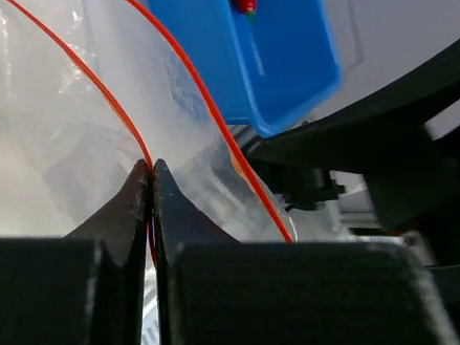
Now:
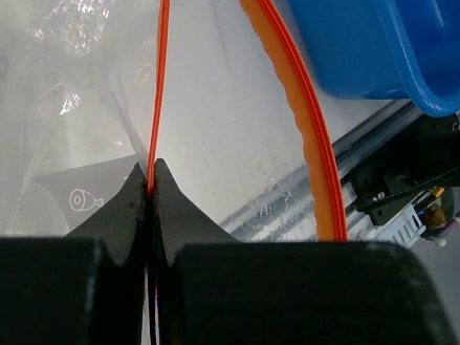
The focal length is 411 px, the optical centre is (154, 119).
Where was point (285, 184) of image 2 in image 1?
hidden
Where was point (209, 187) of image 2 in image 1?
[97, 193]
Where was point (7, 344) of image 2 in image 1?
on the gripper
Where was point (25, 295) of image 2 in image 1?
on the gripper
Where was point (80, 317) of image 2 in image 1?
on the gripper
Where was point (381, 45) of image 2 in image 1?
[232, 82]
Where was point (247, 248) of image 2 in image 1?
on the gripper
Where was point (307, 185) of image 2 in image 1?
hidden
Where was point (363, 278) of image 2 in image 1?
on the gripper
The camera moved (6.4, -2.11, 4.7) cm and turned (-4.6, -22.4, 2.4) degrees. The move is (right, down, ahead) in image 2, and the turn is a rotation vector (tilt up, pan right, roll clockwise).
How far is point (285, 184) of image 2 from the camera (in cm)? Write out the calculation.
In image 1: hidden, so can't triangulate
Estimated depth ≈ 42.6 cm
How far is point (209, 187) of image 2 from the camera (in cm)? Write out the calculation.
In image 1: (97, 193)
Lens distortion: small
Corrected for the turn = (97, 193) rotated by (4.6, 22.4, -2.4) degrees = (263, 159)
Parallax in x = 263 - 209 = 54 px
Pixels from centre = 263 - 154 = 109 px
Depth = (focal length * move right - pixels from centre * move ahead) / parallax = (411 * 6.4 - 109 * 4.7) / 54 = (2630.4 - 512.3) / 54 = 2118.1 / 54 = 39.2 cm
